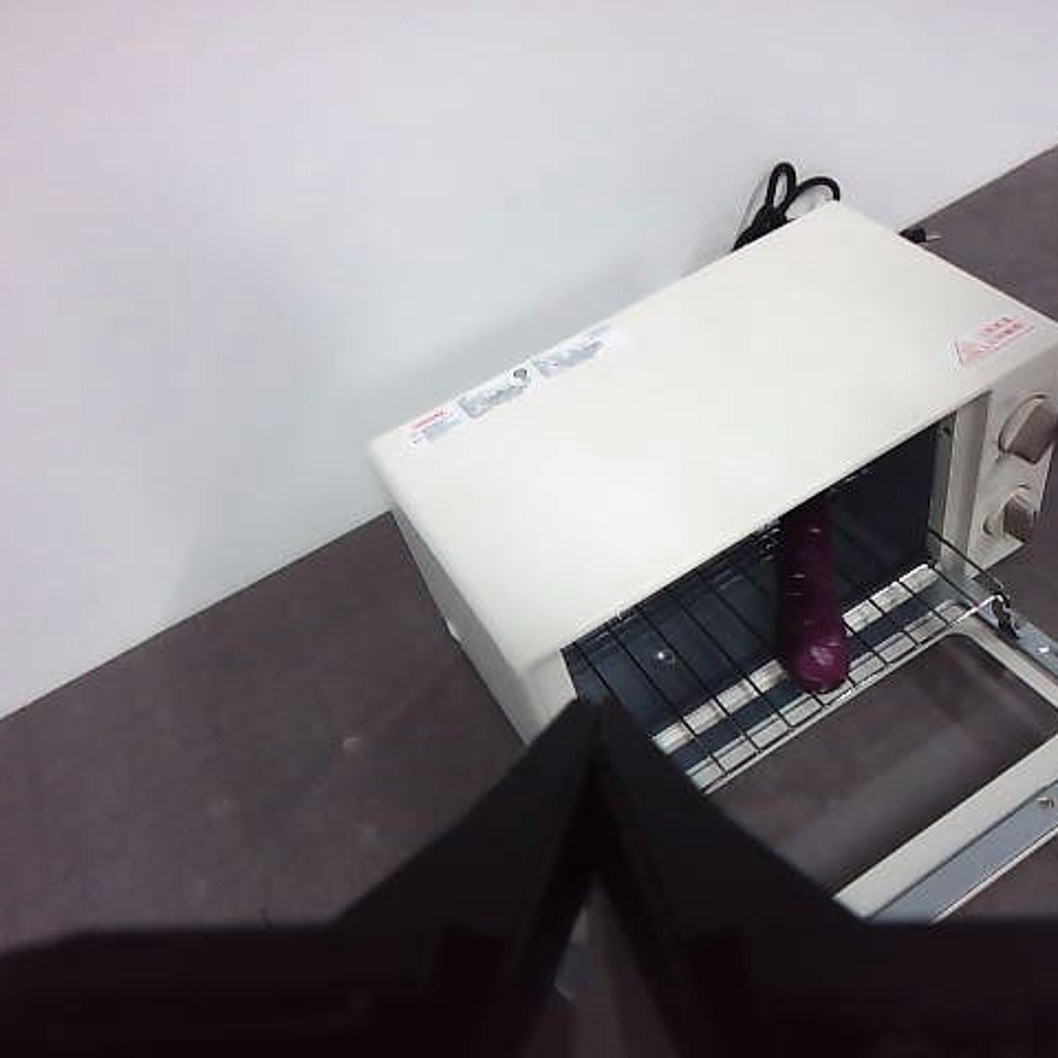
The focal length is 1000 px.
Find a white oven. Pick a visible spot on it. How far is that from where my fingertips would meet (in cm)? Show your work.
Where the fingertips would meet: pixel (599, 770), depth ≈ 12.3 cm
White oven: pixel (591, 501), depth ≈ 52.5 cm
Forward = object depth - fingertip depth = 52.5 - 12.3 = 40.2 cm
Right of the fingertips ≈ -0.1 cm
Down from the fingertips ≈ -4.5 cm
Total distance = √(forward² + right² + down²) = √(40.2² + (-0.1)² + (-4.5)²) = 40.5 cm
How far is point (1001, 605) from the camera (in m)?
0.610
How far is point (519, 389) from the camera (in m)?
0.599
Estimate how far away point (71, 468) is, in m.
0.701
